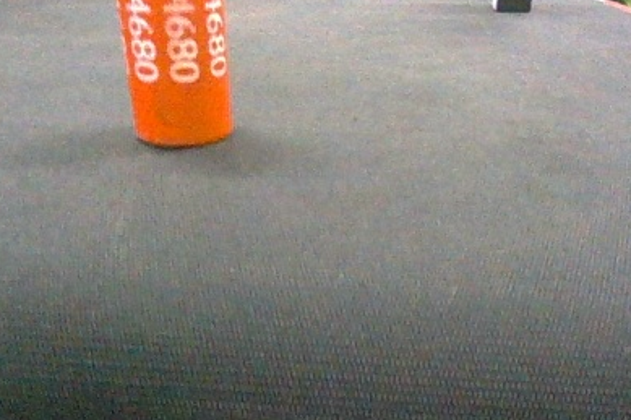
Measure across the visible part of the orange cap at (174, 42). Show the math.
Real size ≈ 4.4 cm
Endpoints: (124, 47), (227, 38)
Size in the image = √((227 − 124)² + (47 − 38)²) = 103 px
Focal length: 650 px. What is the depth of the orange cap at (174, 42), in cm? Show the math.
Depth = focal length × real size / size in the image = 650 × 4.4 / 103 = 27.8 cm
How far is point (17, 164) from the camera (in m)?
0.28
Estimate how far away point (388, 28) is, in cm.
65.7
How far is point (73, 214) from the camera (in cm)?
23.6
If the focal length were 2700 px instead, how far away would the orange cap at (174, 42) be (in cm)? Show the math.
Depth = focal length × real size / size in the image = 2700 × 4.4 / 103 = 115.3 cm
